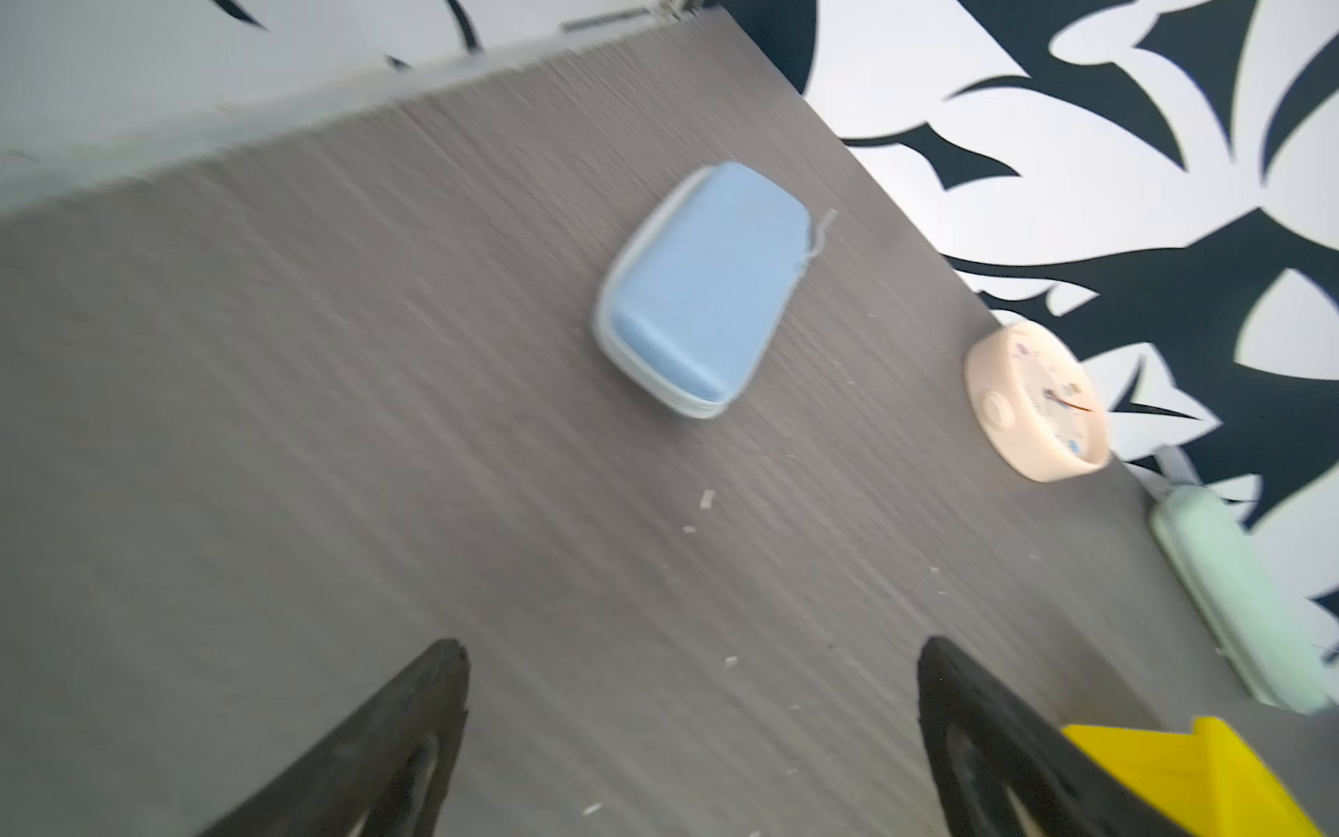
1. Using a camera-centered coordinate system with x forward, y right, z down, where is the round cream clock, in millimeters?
(372, 280, -13)
